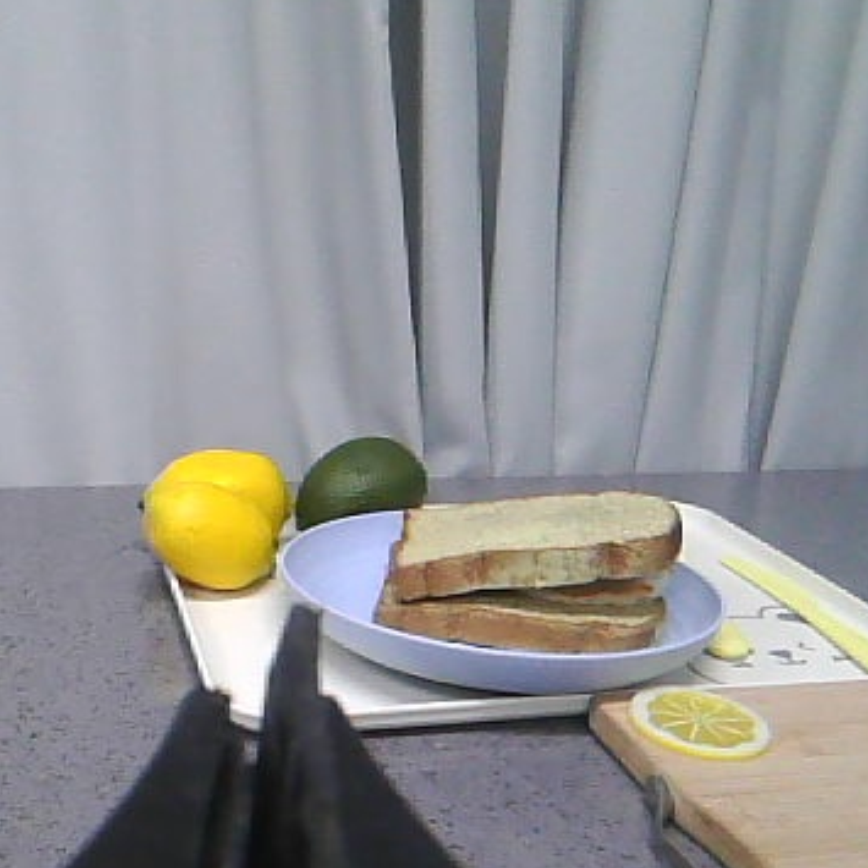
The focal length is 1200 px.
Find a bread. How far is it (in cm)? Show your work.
Pixel: (541, 541)
Edges: (392, 555), (682, 527)
Apparent size = √((682 − 392)² + (555 − 527)²) = 291 px
Actual size ≈ 13.9 cm
Depth = focal length × actual size ÷ apparent size = 1200 × 13.9 ÷ 291 = 57.3 cm
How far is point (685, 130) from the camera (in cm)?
84.4
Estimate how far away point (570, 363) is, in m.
0.891
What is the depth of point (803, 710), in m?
0.535
